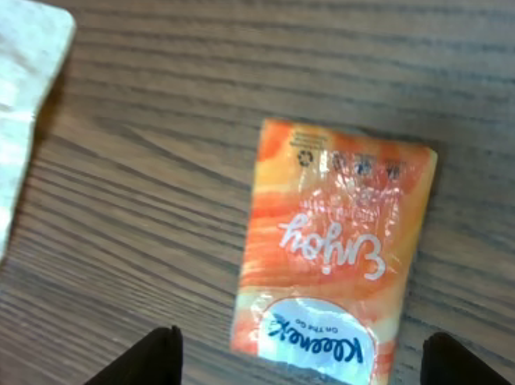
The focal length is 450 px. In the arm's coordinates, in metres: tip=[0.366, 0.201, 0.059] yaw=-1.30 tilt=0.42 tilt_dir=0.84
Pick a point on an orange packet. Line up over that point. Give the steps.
Orange packet: at (342, 184)
Where the gripper would land: (335, 300)
Error right in the image ≈ 0.002 m
Error up in the image ≈ 0.034 m
Image right, in the arm's axes = (cos(yaw), sin(yaw)) = (cos(-1.30), sin(-1.30)) = (0.267, -0.964)
Image up, in the arm's axes = (-sin(yaw), cos(yaw)) = (0.964, 0.267)
Move = error right × image right + error up × image up = 0.002 × (0.267, -0.964) + 0.034 × (0.964, 0.267) = (0.033, 0.007) m
Target = tip + move = (0.366, 0.201) + (0.033, 0.007) = (0.399, 0.208) m
Distance to move = √(0.033² + 0.007²) = 0.034 m
Lined up before the move (within 0.02 m)? 0.034 ≥ 0.02, so no
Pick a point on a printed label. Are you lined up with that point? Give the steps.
Printed label: at (314, 336)
Where the gripper would land: (335, 300)
Error right in the image ≈ -0.006 m
Error up in the image ≈ -0.012 m
Image right, in the arm's axes = (cos(yaw), sin(yaw)) = (cos(-1.30), sin(-1.30)) = (0.267, -0.964)
Image up, in the arm's axes = (-sin(yaw), cos(yaw)) = (0.964, 0.267)
Move = error right × image right + error up × image up = -0.006 × (0.267, -0.964) + (-0.012) × (0.964, 0.267) = (-0.013, 0.003) m
Target = tip + move = (0.366, 0.201) + (-0.013, 0.003) = (0.353, 0.204) m
Distance to move = √((-0.013)² + 0.003²) = 0.013 m
Lined up (within 0.02 m)? 0.013 < 0.02, so yes
